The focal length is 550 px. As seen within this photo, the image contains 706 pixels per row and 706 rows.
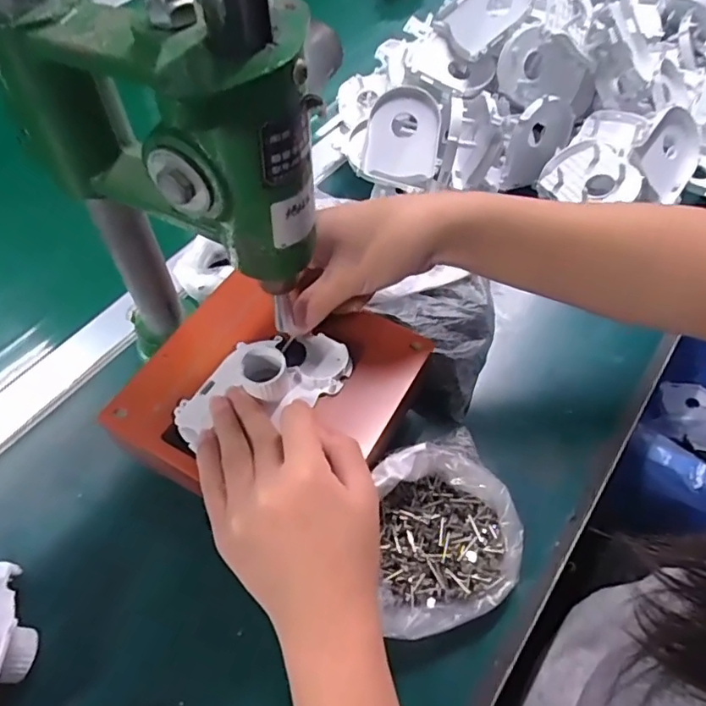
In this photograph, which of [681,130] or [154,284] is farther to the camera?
[681,130]

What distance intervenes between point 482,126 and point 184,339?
329 mm

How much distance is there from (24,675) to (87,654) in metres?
0.031

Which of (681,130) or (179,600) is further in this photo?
(681,130)

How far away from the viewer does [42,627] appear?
0.319 m

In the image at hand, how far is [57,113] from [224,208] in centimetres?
9.2

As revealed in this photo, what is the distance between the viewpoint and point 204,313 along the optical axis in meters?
0.372

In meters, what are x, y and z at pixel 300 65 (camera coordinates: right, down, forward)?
(-0.018, -0.098, 0.188)

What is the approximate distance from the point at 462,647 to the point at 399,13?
76.5 cm

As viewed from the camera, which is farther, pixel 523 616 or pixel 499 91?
pixel 499 91

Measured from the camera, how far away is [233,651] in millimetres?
324

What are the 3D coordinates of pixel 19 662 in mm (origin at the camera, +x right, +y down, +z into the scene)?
(-181, 168, 301)

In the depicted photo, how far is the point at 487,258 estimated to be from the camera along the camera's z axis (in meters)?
0.327

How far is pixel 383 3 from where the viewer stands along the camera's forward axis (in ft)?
2.477

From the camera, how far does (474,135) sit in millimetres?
494

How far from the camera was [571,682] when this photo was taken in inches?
16.19

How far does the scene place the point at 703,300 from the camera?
326 millimetres

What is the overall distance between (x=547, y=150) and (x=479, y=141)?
0.084m

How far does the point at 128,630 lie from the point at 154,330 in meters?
0.189

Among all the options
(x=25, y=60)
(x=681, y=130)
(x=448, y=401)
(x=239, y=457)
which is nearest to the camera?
(x=25, y=60)

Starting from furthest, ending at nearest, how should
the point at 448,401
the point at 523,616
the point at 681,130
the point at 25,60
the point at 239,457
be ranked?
the point at 681,130 → the point at 448,401 → the point at 523,616 → the point at 239,457 → the point at 25,60

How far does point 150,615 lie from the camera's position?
333 millimetres

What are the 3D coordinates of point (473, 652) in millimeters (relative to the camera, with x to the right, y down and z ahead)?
(71, 177, 328)
